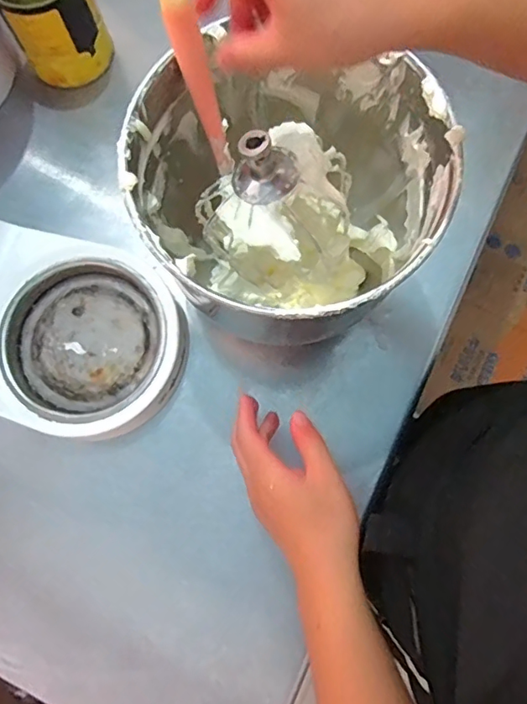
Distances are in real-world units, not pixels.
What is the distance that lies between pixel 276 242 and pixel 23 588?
1.326 ft

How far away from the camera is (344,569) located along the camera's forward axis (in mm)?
342

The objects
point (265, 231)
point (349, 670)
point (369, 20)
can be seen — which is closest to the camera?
point (369, 20)

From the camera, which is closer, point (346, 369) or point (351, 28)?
point (351, 28)

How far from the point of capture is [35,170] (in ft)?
1.953

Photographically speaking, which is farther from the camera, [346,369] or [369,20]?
[346,369]

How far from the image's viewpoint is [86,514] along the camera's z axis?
52.4cm

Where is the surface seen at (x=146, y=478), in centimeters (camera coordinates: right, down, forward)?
(-11.6, 12.5, 52.6)

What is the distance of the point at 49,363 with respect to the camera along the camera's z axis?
52.8 centimetres

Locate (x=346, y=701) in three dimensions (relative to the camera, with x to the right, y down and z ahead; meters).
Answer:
(0.049, 0.204, 0.314)

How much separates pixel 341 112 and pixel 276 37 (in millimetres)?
198

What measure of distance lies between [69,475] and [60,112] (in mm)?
419

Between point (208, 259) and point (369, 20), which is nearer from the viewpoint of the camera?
point (369, 20)

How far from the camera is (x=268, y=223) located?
0.392 meters

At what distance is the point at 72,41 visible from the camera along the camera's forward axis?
1.781 feet

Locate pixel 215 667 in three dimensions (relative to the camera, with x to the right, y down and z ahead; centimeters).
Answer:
(-4.5, 29.2, 49.7)

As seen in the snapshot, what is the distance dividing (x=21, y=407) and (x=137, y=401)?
0.362 feet

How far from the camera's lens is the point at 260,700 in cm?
48.6

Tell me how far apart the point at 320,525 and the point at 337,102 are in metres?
0.349

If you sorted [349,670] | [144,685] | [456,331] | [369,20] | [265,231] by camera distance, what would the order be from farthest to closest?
[456,331]
[144,685]
[265,231]
[349,670]
[369,20]

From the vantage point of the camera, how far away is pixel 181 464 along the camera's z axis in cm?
52.3

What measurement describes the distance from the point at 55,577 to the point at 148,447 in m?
0.148

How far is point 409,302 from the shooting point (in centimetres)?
55.3
